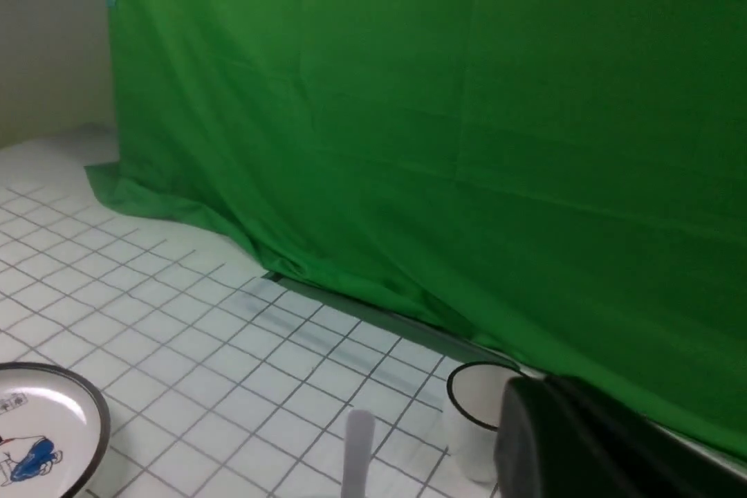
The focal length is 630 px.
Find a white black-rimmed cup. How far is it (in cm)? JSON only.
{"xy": [478, 379], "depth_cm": 54.0}
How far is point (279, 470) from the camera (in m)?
0.53
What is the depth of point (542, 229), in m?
0.59
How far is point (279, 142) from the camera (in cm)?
74.2
